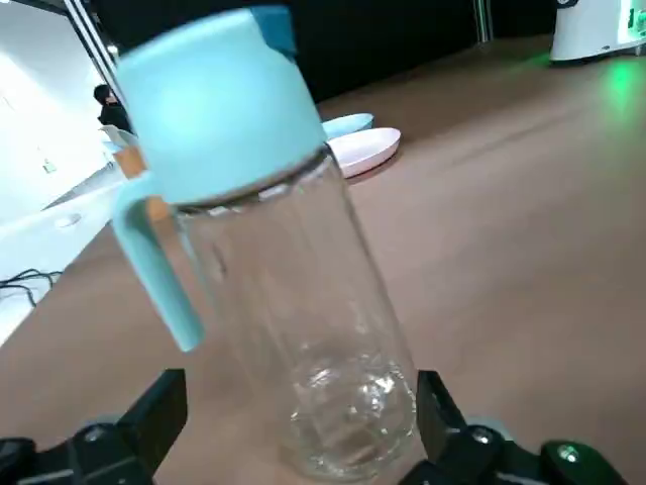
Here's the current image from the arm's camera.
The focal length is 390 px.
To fit around the lid, the fingers should spread 5.8 cm.
Given the jar and the lid, the farther one from the lens is the jar.
Taking depth into account, the lid at (218,101) and the jar at (302,333) are 8.7 cm apart.
